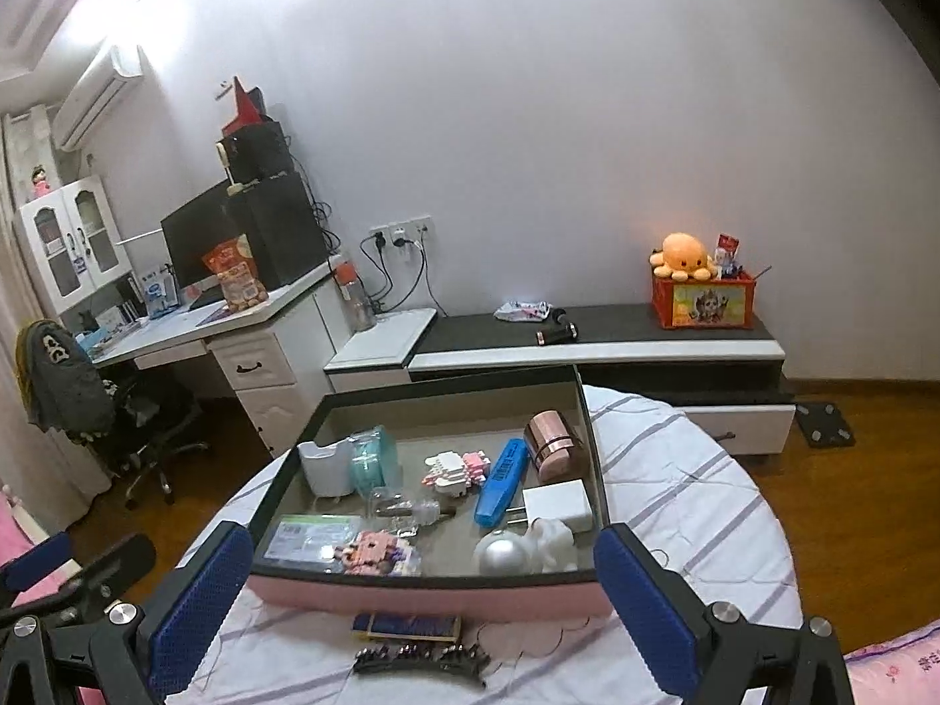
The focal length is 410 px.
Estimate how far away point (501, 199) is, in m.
1.201
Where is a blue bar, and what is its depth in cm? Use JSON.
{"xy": [499, 472], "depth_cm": 34.2}
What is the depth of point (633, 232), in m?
1.116
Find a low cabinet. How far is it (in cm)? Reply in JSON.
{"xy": [594, 348], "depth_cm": 107.0}
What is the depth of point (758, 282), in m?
1.016
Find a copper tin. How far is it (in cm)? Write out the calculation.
Position in the image: (553, 442)
Opposite edges: (530, 453), (580, 438)
Size in the image = √((580 - 530)² + (453 - 438)²) = 52 px
Actual size ≈ 4.3 cm
Distance = focal length × actual size / size in the image = 410 × 4.3 / 52 = 33.9 cm
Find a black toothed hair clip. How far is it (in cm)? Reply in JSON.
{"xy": [422, 657], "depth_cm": 23.6}
